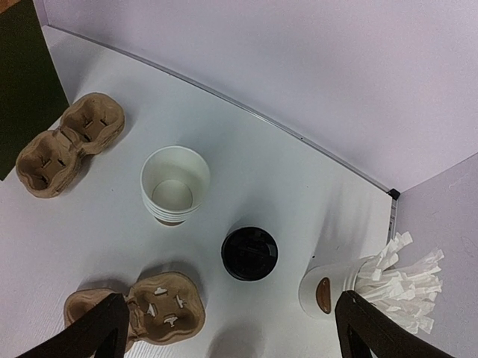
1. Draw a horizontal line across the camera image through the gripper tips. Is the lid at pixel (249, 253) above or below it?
Above
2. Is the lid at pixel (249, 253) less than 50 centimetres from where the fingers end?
Yes
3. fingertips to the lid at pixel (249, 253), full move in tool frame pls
2.9 centimetres to the right, then 19.3 centimetres down, then 24.2 centimetres forward
